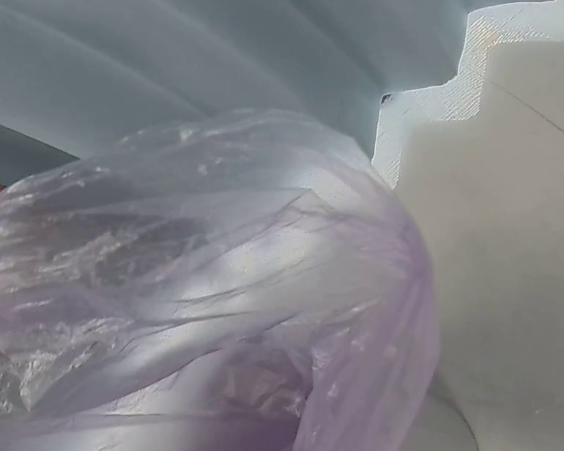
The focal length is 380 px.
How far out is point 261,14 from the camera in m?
0.48

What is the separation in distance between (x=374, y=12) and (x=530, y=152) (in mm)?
254

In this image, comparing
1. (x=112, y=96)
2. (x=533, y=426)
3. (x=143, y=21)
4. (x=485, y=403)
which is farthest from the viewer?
(x=112, y=96)

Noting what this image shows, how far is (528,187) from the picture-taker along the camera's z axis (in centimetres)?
40.4

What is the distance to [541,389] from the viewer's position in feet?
0.96

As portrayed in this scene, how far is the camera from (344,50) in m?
0.56

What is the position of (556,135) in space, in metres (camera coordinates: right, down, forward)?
(0.317, -0.125, 0.405)

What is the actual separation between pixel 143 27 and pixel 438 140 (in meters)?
0.40

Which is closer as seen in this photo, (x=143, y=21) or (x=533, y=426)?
(x=533, y=426)

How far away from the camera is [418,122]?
58.5 centimetres

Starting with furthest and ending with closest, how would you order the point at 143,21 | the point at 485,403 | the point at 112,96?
the point at 112,96 > the point at 143,21 > the point at 485,403

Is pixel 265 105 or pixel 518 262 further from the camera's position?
pixel 265 105

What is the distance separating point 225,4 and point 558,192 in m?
0.42

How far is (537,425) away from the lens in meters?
0.28

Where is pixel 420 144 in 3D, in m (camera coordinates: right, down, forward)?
(0.199, -0.125, 0.560)

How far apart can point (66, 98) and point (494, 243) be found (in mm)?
546

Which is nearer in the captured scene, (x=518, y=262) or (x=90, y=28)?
(x=518, y=262)

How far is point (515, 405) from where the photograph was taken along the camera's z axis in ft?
0.99

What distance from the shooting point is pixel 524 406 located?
295 mm

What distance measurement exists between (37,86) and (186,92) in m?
0.20

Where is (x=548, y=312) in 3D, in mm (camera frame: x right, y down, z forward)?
(264, 69, 324)

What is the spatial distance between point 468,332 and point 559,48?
41.2cm

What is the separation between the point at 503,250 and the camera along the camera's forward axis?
392 millimetres
